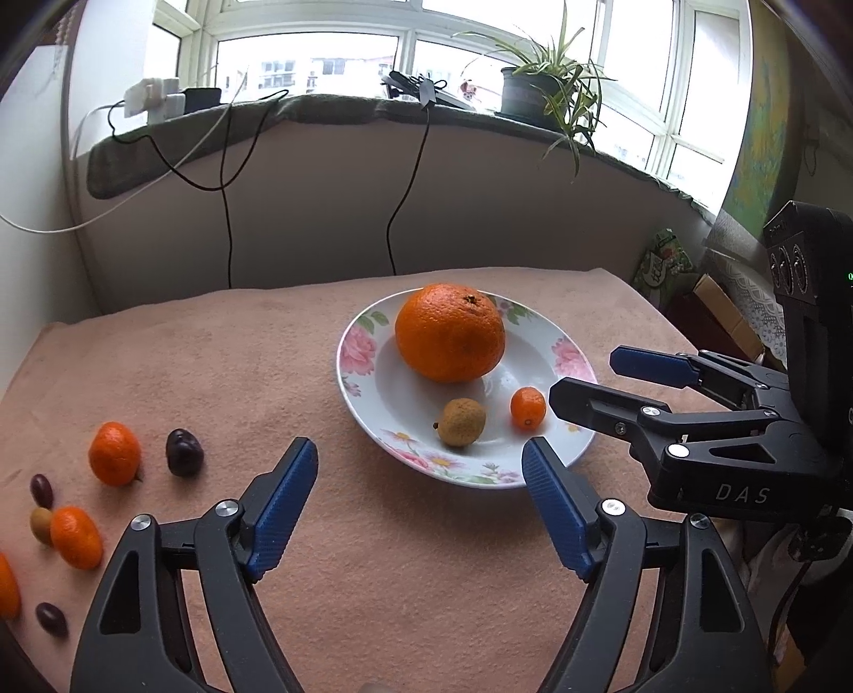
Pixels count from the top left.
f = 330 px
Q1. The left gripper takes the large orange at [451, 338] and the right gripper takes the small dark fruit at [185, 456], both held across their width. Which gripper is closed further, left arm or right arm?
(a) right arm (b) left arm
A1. a

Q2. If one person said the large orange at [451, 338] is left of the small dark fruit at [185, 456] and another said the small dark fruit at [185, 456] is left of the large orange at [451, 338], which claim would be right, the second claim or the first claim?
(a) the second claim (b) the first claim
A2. a

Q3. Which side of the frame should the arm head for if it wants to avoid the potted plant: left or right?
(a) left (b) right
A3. a

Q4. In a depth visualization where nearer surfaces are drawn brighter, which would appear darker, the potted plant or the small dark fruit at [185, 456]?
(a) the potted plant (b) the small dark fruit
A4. a

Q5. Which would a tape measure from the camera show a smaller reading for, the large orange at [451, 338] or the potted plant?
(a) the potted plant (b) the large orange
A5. b

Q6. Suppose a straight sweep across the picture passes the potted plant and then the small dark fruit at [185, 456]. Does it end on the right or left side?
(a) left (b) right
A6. a

